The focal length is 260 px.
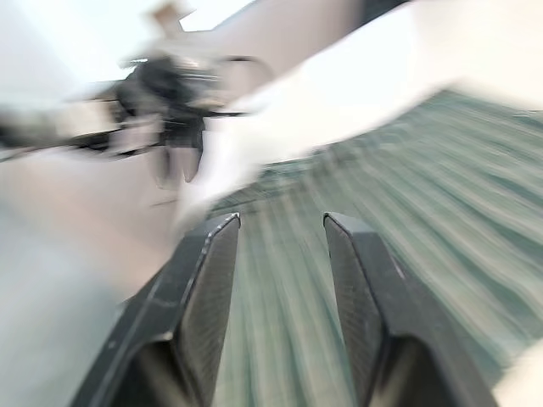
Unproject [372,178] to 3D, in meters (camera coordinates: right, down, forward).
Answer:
(0.122, -0.046, 0.320)

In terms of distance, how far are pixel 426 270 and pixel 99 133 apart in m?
0.380

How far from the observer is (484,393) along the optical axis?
4.2 centimetres

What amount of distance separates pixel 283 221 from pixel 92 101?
0.877 feet

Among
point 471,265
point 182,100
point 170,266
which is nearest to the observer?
point 170,266

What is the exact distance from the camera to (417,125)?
347mm

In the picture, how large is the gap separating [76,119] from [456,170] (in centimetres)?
42.6

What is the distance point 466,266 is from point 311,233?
14.8 centimetres

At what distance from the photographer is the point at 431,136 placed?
32.1 centimetres

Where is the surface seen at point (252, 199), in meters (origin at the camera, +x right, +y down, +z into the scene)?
(-0.034, -0.025, 0.399)

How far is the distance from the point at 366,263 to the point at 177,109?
289 mm

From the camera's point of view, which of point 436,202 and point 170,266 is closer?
point 170,266

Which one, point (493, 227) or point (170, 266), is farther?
point (493, 227)

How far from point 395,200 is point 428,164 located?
6.2 cm

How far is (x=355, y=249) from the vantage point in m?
0.069

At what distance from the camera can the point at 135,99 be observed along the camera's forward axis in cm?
29.5

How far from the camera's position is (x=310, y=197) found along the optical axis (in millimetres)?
347

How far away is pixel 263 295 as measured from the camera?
10.63 inches

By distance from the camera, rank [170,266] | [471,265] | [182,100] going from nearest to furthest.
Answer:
[170,266] → [471,265] → [182,100]

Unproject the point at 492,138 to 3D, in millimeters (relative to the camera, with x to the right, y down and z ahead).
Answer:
(231, -82, 273)

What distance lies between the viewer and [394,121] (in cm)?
37.5

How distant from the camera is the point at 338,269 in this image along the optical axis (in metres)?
0.082
